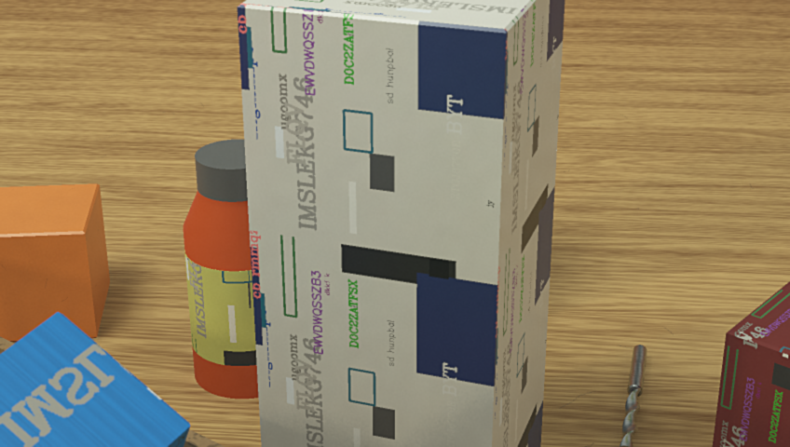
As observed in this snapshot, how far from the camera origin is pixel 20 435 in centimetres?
26.5

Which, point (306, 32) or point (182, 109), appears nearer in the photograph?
point (306, 32)

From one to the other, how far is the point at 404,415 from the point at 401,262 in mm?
49

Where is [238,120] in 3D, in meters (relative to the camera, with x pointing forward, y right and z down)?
(0.788, -0.094, -0.062)

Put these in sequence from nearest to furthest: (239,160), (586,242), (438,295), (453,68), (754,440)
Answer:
1. (453,68)
2. (438,295)
3. (754,440)
4. (239,160)
5. (586,242)

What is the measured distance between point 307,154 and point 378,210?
2.4 centimetres

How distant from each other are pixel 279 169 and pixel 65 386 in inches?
4.03

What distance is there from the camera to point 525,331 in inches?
15.60

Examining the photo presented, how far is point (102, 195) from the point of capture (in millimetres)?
688

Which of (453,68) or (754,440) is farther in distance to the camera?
(754,440)

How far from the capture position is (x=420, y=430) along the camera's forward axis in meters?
0.377

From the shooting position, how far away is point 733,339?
40.8cm

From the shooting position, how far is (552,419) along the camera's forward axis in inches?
19.57

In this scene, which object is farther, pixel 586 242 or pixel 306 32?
pixel 586 242

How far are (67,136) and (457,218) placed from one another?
47.1 centimetres

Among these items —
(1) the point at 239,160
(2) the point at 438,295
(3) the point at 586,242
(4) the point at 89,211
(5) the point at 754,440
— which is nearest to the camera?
(2) the point at 438,295

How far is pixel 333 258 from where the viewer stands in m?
0.363

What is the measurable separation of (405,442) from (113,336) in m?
0.213

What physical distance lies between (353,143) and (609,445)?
0.192 m

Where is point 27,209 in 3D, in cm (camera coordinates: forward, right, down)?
(55.1, -15.5, -0.6)

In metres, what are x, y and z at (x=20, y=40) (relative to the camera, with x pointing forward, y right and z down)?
(0.935, -0.267, -0.131)

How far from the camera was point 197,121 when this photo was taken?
2.580 ft

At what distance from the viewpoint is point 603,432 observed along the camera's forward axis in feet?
1.605
